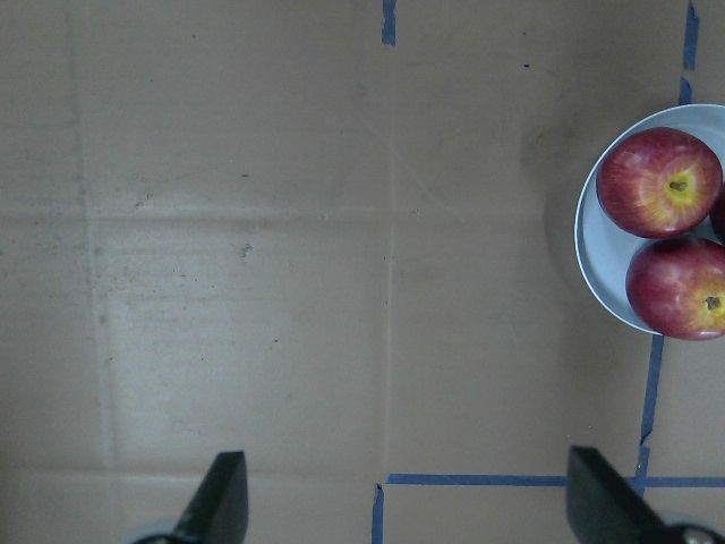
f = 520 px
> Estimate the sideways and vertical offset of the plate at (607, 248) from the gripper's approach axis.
18.5 cm right, then 5.2 cm up
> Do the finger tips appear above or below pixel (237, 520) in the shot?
above
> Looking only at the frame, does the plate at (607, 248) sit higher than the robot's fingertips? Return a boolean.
true
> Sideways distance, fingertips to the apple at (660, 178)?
18.8 cm right
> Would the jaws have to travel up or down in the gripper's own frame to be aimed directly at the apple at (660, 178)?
up
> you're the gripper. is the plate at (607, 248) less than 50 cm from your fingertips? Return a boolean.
true
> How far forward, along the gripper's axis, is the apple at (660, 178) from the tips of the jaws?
20.4 cm
